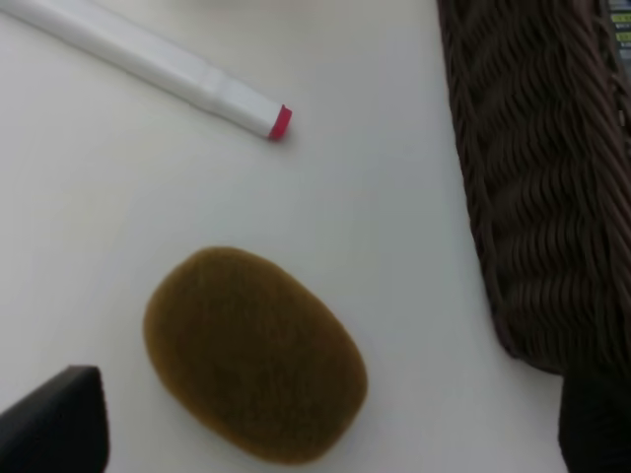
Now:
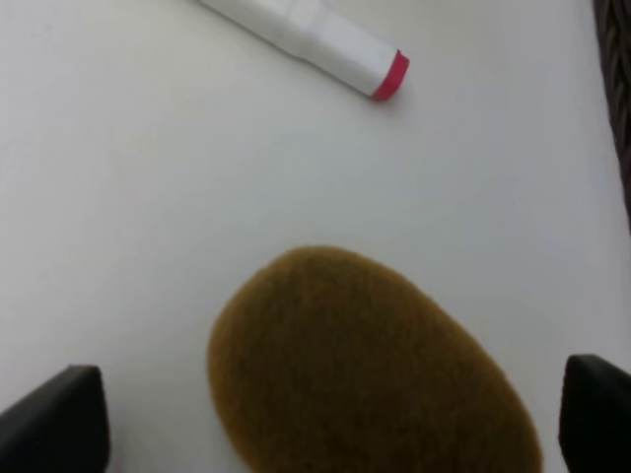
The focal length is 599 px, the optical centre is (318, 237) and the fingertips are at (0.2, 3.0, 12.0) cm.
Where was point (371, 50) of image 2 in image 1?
[262, 106]
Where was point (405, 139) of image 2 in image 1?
[295, 168]
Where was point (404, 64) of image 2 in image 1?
[288, 114]
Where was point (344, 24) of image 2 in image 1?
[242, 88]
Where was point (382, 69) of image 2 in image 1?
[271, 119]
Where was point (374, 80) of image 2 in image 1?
[266, 127]
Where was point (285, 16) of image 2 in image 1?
[198, 84]
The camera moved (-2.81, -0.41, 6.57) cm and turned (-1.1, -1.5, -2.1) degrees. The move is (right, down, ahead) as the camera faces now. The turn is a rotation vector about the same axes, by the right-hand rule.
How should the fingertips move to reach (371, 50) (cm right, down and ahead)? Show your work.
In image 1: (262, 106)
Lens distortion: small
Corrected for the turn = (262, 106) rotated by (1.1, 1.5, 2.1) degrees = (283, 92)
Disparity in x = 283 − 371 = -88 px
Pixels from centre = 283 − 318 = -35 px
Depth = (focal length × move right − pixels from centre × move ahead) / disparity = (599 × (-2.81) − (-35) × 6.57) / (-88) = (-1683.19 − (-229.95)) / (-88) = -1453.24 / (-88) = 16.5 cm
Right of the camera = (x − centre x) × depth / focal length = (371 − 318) × 16.5 / 599 = 1.5 cm
Down from the camera = (y − centre y) × depth / focal length = (50 − 237) × 16.5 / 599 = -5.2 cm
Offset = (right, down, depth) − fingertips = (1.5, -5.2, 16.5) − (0.2, 3.0, 12.0) = (1.3, -8.2, 4.5) cm
Would the fingertips close on that exact spot? no
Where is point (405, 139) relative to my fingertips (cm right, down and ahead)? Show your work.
In image 1: (295, 168)
Lens distortion: small
Corrected for the turn = (295, 168) rotated by (1.1, 1.5, 2.1) degrees = (313, 156)
Disparity in x = 313 − 405 = -92 px
Pixels from centre = 313 − 318 = -5 px
Depth = (focal length × move right − pixels from centre × move ahead) / disparity = (599 × (-2.81) − (-5) × 6.57) / (-92) = (-1683.19 − (-32.85)) / (-92) = -1650.34 / (-92) = 17.9 cm
Right of the camera = (x − centre x) × depth / focal length = (405 − 318) × 17.9 / 599 = 2.6 cm
Down from the camera = (y − centre y) × depth / focal length = (139 − 237) × 17.9 / 599 = -2.9 cm
Offset = (right, down, depth) − fingertips = (2.6, -2.9, 17.9) − (0.2, 3.0, 12.0) = (2.4, -5.9, 5.9) cm
Would the fingertips close on that exact spot? no
